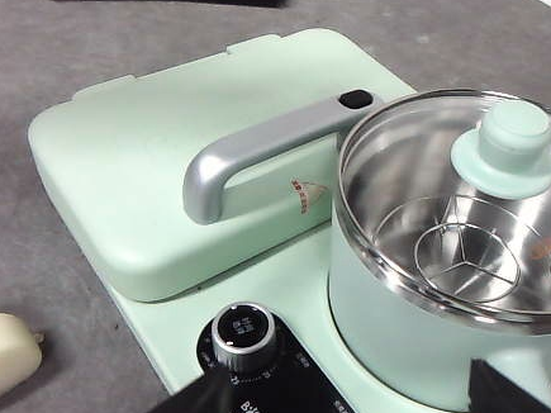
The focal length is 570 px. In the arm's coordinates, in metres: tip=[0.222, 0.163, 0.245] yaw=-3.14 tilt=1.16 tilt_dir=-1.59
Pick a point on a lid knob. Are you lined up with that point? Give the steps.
Lid knob: at (504, 157)
Spot straight below the gripper: below the picture
Gap right in the picture ~ 0.069 m
Gap up in the picture ~ 0.139 m
Picture right, in the arm's axes = (cos(yaw), sin(yaw)) = (cos(-3.14), sin(-3.14)) = (-1.000, -0.002)
Picture up, in the arm's axes = (-sin(yaw), cos(yaw)) = (0.002, -1.000)
Move = gap right * picture right + gap up * picture up = 0.069 * (-1.000, -0.002) + 0.139 * (0.002, -1.000) = (-0.069, -0.139) m
Goal = tip + move = (0.222, 0.163) + (-0.069, -0.139) = (0.153, 0.024) m
Length of the move = sqrt((-0.069)**2 + (-0.139)**2) = 0.155 m
Lined up (within 0.02 m)? 0.155 >= 0.02, so no
